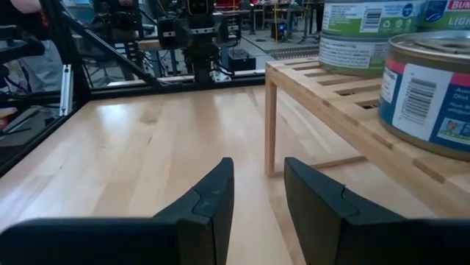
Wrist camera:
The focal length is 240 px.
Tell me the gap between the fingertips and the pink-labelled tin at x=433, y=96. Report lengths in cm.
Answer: Roughly 8.9 cm.
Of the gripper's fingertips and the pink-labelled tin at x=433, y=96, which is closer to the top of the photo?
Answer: The pink-labelled tin at x=433, y=96.
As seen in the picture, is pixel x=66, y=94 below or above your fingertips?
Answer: Above.
